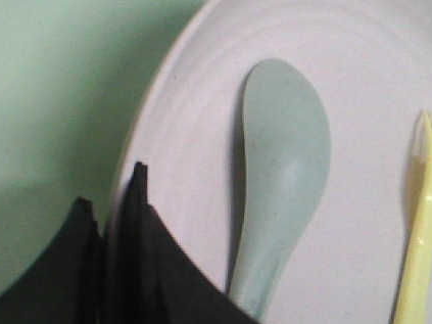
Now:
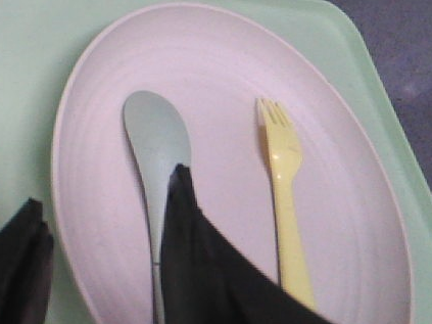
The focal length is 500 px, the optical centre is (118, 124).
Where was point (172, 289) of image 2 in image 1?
on the gripper
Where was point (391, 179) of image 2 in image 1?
hidden
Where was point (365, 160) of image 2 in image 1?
hidden
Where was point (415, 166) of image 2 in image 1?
out of view
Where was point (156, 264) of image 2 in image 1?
out of view
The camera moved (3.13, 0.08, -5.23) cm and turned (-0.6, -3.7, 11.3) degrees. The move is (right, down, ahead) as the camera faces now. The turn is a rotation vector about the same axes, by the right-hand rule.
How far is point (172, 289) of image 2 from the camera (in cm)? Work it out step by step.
Match in image 1: it moves with the camera, so can't triangulate
Depth ≈ 11.3 cm
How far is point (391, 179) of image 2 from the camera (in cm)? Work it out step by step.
Match in image 1: hidden, so can't triangulate
Depth ≈ 36.6 cm
